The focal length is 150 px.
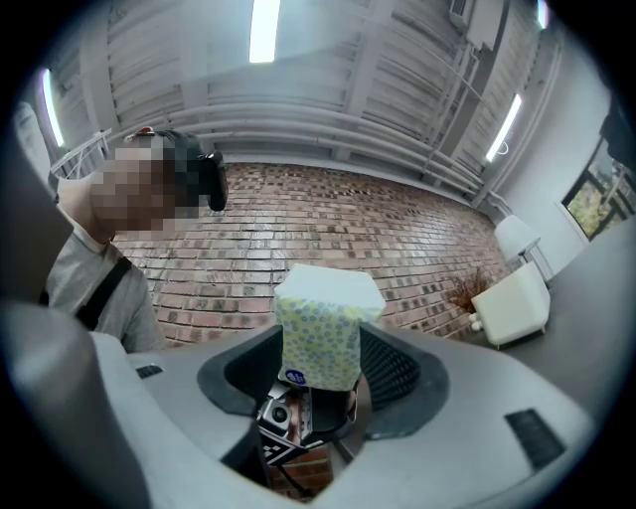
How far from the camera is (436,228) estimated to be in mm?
1039

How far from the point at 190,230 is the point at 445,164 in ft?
8.246

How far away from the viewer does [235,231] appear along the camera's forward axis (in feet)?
2.092

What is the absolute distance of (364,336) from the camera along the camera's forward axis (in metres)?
0.099

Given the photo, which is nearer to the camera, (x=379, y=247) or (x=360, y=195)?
(x=379, y=247)

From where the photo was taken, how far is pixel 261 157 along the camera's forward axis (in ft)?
3.724

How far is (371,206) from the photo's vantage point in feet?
3.208

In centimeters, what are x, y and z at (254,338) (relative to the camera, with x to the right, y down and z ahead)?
(-3.9, 5.2, 8.0)

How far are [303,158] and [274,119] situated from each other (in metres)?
0.420

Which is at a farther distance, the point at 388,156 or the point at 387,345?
the point at 388,156

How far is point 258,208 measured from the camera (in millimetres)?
753

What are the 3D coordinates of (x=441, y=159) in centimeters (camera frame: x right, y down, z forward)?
(145.0, -110.4, 131.5)

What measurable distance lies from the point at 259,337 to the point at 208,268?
584 millimetres

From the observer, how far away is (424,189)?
1.503 m

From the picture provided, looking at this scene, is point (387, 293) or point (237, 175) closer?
point (387, 293)

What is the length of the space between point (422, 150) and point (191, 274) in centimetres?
217.2

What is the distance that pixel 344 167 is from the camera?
128.7 centimetres

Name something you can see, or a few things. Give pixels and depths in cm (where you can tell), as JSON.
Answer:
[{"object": "brick wall", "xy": [328, 218], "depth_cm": 81.0}, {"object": "dry brown plant", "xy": [465, 291]}, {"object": "white tub", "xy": [511, 303]}]
